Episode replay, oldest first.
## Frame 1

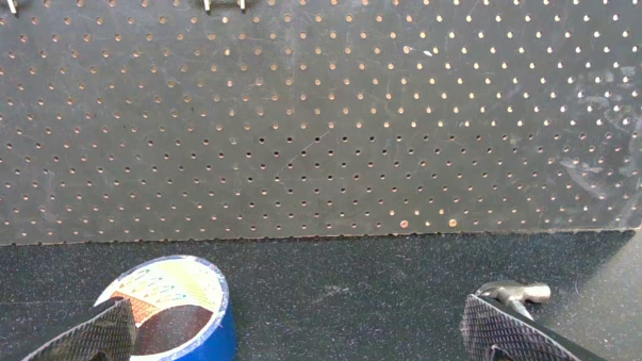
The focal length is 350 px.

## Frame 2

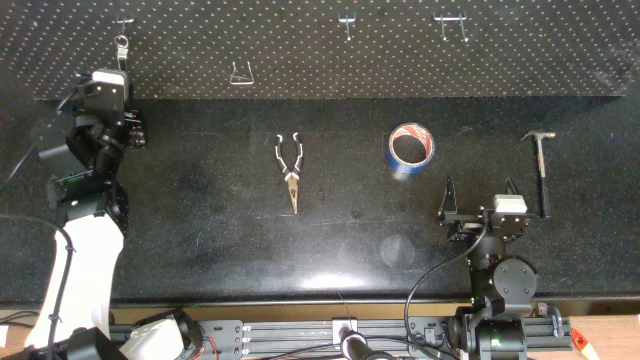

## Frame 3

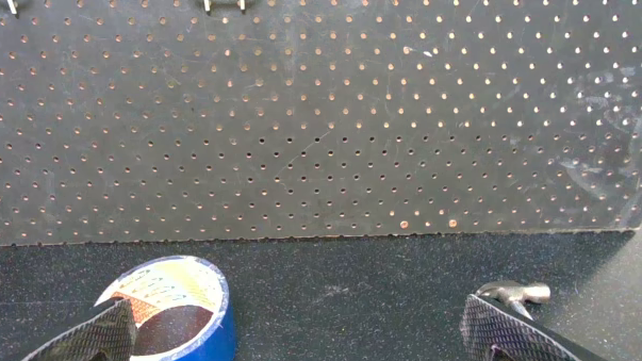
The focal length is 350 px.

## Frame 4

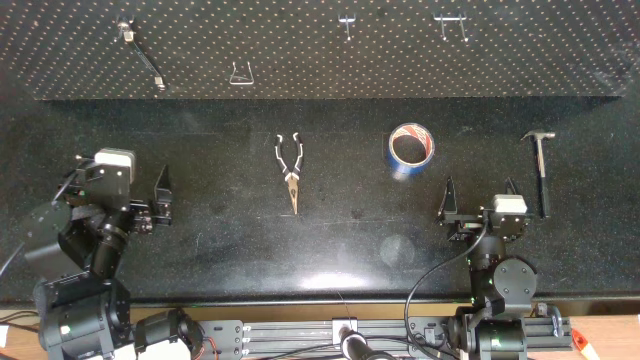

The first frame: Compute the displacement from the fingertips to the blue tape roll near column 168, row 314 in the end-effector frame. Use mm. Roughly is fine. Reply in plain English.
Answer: To bring the fingertips to the blue tape roll near column 168, row 314, the gripper must move 109 mm left, 146 mm down and 128 mm forward.
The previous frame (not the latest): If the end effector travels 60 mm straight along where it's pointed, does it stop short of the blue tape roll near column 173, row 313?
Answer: yes
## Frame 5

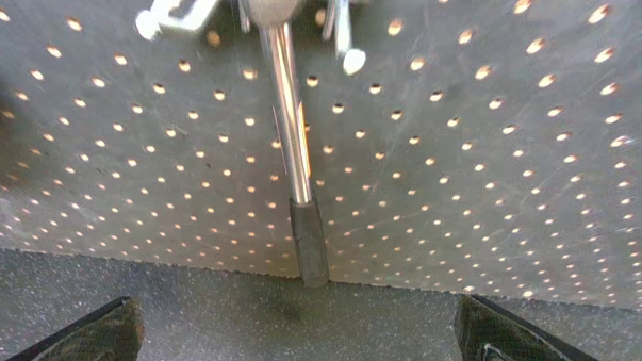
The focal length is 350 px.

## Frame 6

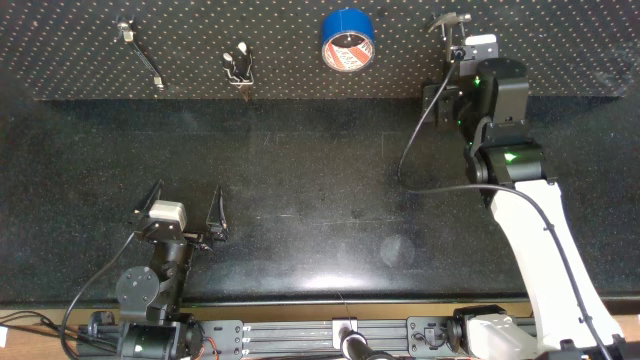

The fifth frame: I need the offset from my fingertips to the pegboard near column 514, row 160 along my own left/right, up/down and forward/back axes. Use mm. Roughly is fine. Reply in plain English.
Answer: In the end effector's own frame, reaching the pegboard near column 514, row 160 takes a move of 103 mm right, 9 mm up and 86 mm forward.
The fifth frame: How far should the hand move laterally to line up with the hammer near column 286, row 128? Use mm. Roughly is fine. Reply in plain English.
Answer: Taken left-right from the claw, the hammer near column 286, row 128 is located 7 mm left.
